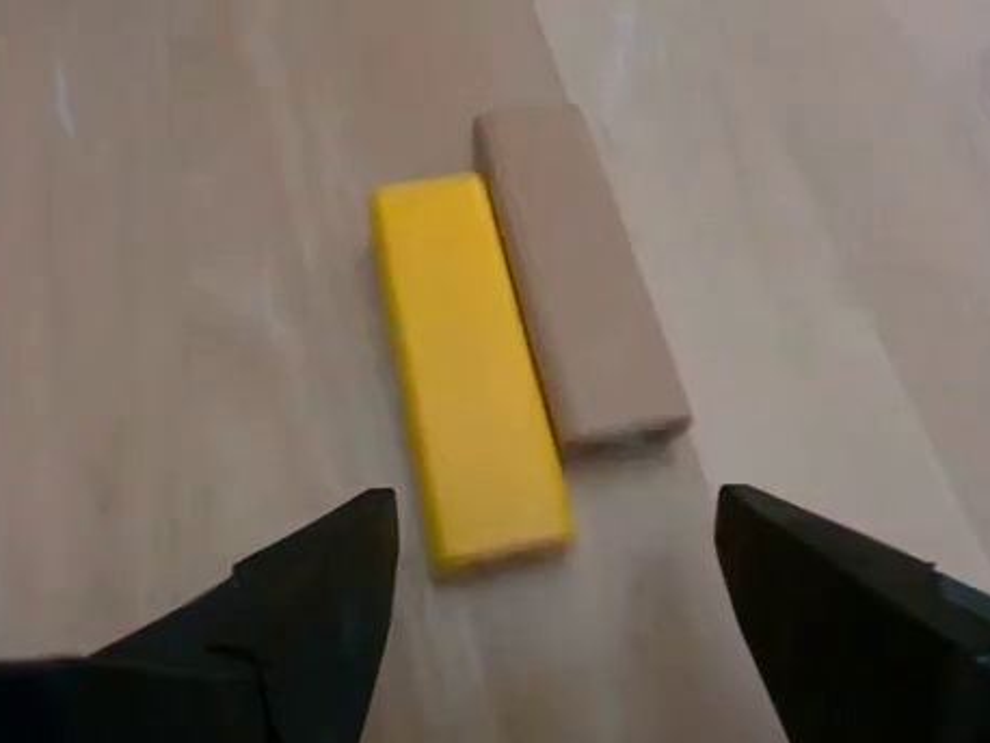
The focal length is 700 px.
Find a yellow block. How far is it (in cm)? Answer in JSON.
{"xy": [489, 474], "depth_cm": 11.6}
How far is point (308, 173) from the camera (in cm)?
15.7
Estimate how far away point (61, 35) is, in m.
0.17
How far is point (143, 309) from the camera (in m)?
0.14
